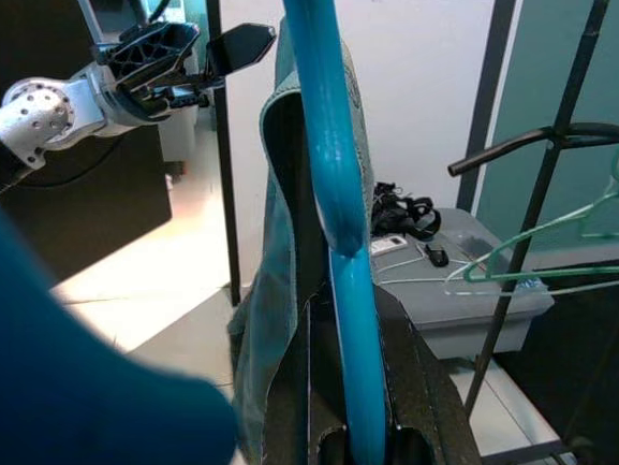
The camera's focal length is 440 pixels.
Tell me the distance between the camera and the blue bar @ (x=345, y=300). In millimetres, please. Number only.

66

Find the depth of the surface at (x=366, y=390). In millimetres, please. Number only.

65

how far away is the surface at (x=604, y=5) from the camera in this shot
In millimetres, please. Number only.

555

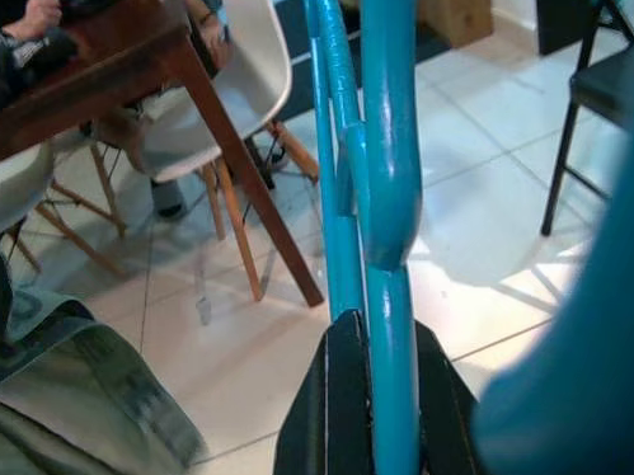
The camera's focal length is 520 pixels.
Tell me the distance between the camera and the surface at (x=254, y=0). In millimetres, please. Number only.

1082

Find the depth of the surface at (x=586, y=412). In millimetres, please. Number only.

58

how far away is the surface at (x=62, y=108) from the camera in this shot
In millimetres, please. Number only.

882

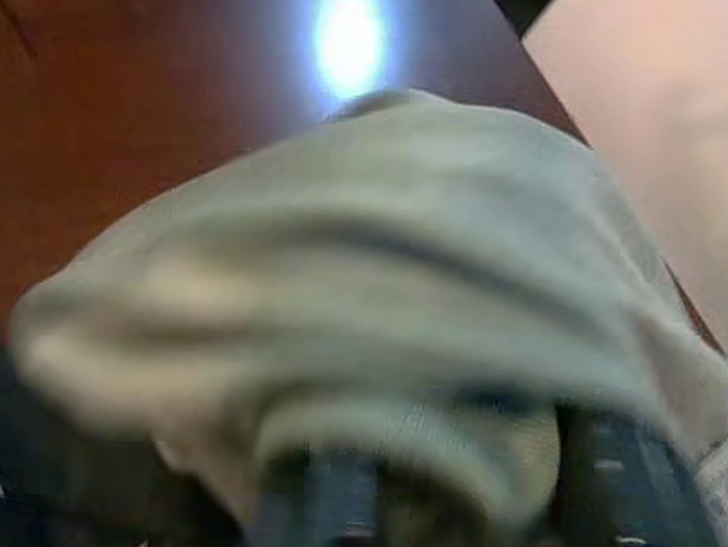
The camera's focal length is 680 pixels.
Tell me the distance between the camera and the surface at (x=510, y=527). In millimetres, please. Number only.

76

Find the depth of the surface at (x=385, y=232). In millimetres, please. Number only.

91

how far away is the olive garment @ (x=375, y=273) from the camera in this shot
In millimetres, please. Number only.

88

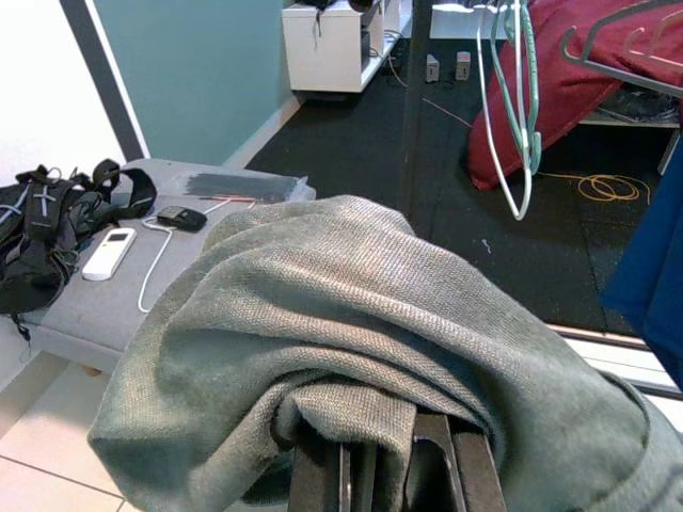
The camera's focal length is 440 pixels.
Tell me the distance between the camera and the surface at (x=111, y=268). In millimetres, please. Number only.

794

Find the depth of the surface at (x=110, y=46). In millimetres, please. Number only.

1088

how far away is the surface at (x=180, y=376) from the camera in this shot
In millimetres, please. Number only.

93

